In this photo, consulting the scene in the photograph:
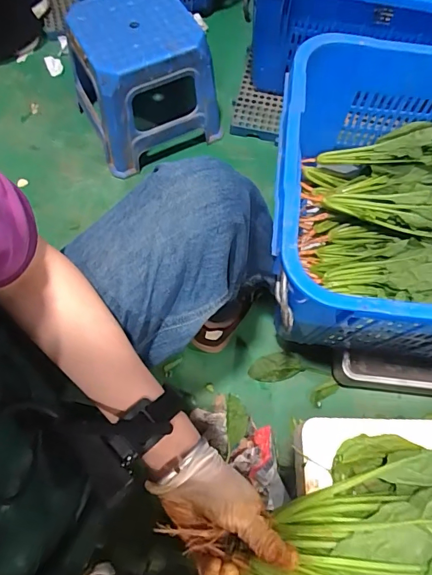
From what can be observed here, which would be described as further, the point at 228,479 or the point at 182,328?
the point at 182,328

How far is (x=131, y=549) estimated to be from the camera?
63.8cm

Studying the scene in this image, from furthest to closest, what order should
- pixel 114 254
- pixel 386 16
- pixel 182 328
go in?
pixel 386 16
pixel 182 328
pixel 114 254

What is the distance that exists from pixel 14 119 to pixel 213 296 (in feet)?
2.895

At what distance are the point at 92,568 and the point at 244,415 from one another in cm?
31.0

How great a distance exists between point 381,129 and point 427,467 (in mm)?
555

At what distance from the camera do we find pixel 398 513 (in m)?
0.368

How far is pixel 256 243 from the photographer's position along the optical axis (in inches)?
21.38

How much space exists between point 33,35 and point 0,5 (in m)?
0.096

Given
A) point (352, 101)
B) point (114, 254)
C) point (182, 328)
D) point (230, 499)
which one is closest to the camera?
point (230, 499)

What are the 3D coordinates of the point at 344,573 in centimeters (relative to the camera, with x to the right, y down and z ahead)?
(10.4, 23.3, 35.1)

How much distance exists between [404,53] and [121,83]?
1.621 feet

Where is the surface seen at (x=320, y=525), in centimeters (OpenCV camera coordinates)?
(8.9, 20.3, 36.7)

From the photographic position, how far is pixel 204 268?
1.310ft

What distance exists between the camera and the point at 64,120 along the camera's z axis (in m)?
1.004

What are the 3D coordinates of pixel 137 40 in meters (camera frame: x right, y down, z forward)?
(-0.149, -0.469, 0.768)

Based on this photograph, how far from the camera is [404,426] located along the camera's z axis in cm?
42.6

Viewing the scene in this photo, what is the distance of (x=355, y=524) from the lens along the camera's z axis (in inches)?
14.31

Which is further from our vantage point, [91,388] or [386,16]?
[386,16]

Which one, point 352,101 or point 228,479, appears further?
point 352,101

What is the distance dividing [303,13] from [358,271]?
0.527 meters

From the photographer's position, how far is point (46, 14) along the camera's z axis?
3.550 ft

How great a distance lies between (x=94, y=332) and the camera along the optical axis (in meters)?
0.368
